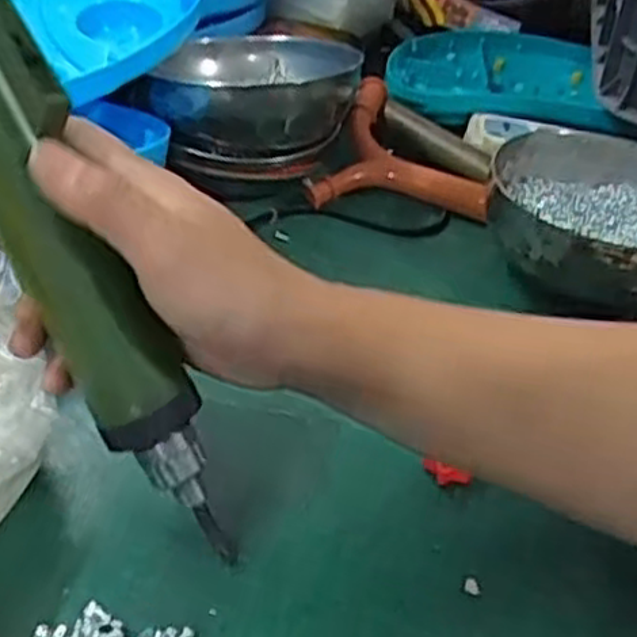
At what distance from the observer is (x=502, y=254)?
558mm

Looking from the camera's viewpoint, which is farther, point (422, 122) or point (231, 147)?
point (422, 122)

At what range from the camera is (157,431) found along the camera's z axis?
35.8cm

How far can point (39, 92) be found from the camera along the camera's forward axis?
0.323 m

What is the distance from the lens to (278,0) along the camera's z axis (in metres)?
0.640

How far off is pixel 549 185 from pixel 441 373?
27.9 cm

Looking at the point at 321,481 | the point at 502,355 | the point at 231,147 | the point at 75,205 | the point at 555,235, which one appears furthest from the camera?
the point at 231,147

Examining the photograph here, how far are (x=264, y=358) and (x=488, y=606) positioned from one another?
146 millimetres

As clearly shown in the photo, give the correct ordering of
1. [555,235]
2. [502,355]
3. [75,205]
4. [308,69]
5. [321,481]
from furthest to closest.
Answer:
[308,69] > [555,235] > [321,481] > [502,355] > [75,205]

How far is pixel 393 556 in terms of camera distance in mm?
400

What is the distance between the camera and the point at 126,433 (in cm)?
35.4

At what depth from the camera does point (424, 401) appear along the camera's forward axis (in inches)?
13.88

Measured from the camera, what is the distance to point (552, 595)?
39.1 centimetres

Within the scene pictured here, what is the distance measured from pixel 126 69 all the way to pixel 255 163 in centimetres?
9.4

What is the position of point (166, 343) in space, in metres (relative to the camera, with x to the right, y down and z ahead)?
(-0.059, 0.010, 0.350)

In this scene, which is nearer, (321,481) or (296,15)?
(321,481)

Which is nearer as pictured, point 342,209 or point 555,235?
point 555,235

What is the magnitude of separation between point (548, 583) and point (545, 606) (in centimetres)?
1.1

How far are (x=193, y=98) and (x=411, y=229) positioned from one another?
16.5 cm

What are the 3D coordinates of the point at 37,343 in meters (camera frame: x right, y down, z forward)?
(-0.109, 0.010, 0.352)

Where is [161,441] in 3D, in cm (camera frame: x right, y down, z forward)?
(-6.2, 4.9, 36.3)

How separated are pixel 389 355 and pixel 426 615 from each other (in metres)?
0.115

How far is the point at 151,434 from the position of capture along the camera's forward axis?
0.359 meters
